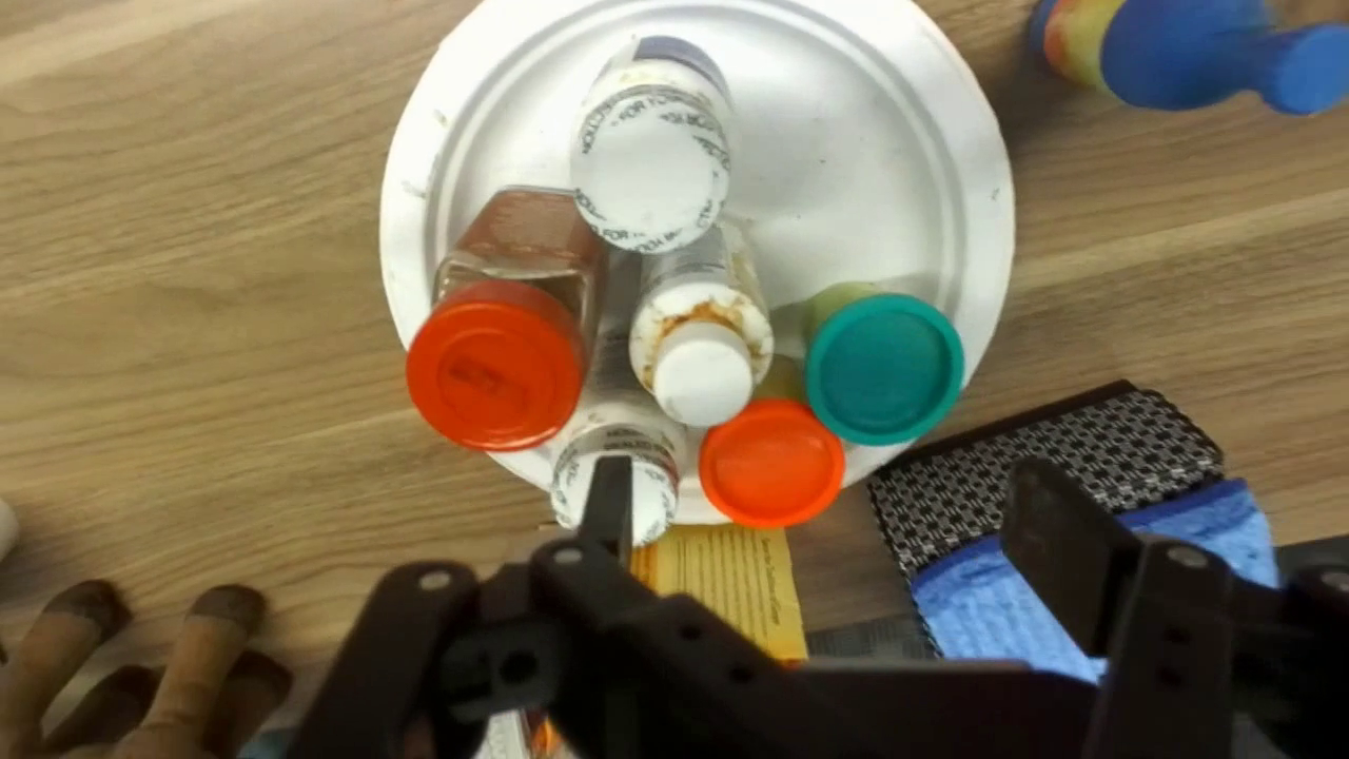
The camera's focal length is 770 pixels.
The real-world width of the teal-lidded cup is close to 2.0 inches.
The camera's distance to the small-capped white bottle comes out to 8.0 inches.
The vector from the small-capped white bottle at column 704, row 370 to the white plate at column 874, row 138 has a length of 4.5 inches.
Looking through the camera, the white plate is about 10.3 inches away.
